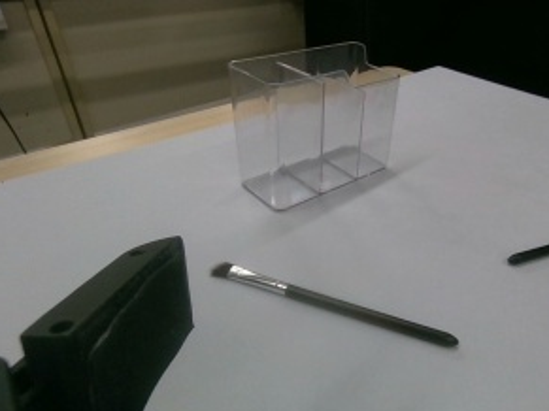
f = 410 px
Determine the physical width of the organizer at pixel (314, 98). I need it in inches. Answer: Around 5in, I'd say.
